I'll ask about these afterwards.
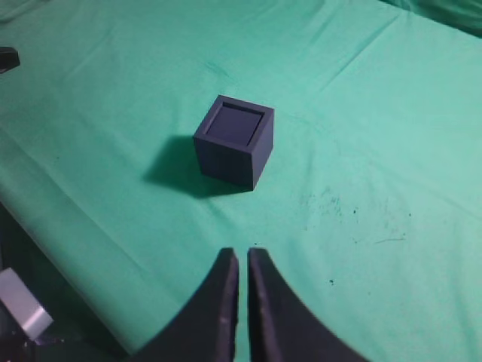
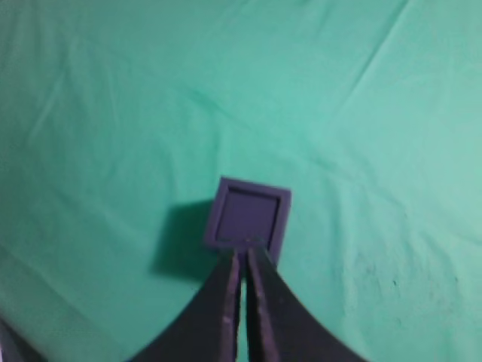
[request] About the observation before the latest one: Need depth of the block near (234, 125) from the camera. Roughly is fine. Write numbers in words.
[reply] forty-seven centimetres
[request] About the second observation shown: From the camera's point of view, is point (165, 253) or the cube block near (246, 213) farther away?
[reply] point (165, 253)
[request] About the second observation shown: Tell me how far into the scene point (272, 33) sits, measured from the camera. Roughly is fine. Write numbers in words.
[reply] fifty-nine centimetres
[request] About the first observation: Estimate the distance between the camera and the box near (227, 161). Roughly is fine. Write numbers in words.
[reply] forty-eight centimetres
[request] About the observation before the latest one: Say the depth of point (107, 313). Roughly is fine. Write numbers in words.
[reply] forty-two centimetres
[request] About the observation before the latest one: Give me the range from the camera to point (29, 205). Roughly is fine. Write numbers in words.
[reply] fifty-one centimetres
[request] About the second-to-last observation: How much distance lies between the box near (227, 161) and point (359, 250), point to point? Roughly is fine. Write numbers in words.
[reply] twenty centimetres
